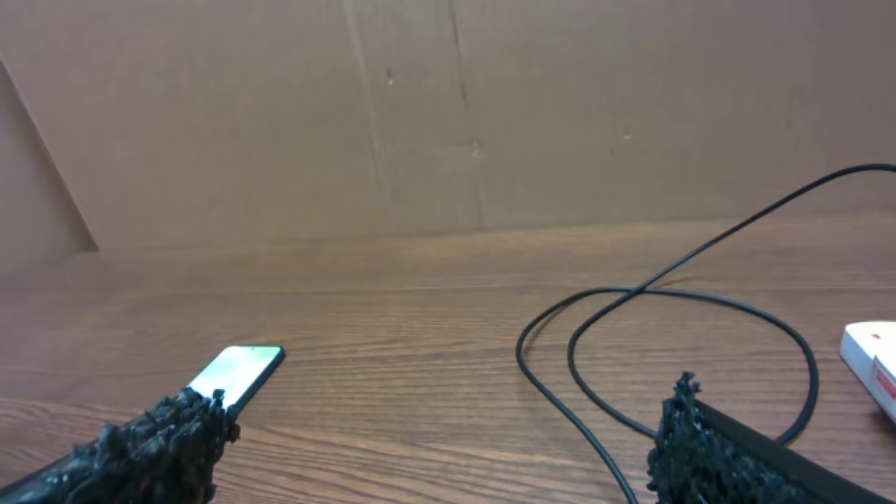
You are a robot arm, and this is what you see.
Only counting the approach direction, the white plug is forward of the fingertip plane by 18.7 centimetres.
The fingertips would come level with the phone at (238, 371) after a forward move of 27.4 centimetres.
The phone at (238, 371) is positioned to the gripper's left.
Relative to the jaws, the side-to-side position of the white plug is 29.0 centimetres to the right.
